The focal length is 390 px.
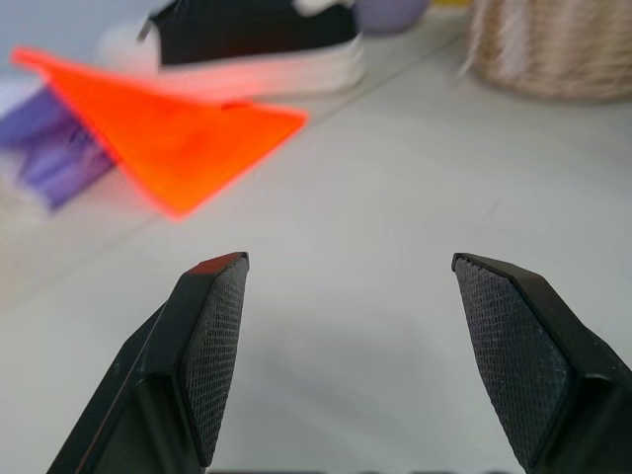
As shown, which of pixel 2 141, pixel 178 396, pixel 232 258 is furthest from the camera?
pixel 2 141

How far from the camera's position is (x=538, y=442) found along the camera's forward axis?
6.6cm

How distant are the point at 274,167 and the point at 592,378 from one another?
0.857 ft

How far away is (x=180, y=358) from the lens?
0.061m

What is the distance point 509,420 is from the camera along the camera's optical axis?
0.247ft

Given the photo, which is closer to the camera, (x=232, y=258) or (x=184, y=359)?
(x=184, y=359)

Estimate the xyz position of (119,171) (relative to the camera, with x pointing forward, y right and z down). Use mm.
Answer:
(316, -160, -55)

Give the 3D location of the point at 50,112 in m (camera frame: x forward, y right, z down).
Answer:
(0.277, -0.191, -0.091)

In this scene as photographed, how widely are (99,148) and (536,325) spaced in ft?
1.053

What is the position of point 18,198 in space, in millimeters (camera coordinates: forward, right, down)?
(289, -224, -30)

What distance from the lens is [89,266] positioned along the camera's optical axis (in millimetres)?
238

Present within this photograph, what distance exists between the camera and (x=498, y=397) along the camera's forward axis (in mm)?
80

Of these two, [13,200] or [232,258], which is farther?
[13,200]

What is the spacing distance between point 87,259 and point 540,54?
1.220 feet

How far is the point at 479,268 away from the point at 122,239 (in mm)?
232

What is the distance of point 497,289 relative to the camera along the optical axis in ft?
0.268

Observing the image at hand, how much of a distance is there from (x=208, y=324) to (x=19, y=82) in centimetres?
30.4

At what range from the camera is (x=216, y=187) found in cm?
28.2

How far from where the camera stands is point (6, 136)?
0.864ft

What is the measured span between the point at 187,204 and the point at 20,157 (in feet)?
0.404

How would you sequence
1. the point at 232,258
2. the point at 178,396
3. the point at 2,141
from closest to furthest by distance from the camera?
the point at 178,396, the point at 232,258, the point at 2,141

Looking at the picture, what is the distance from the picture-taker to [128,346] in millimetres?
67

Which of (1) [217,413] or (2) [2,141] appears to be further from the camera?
(2) [2,141]
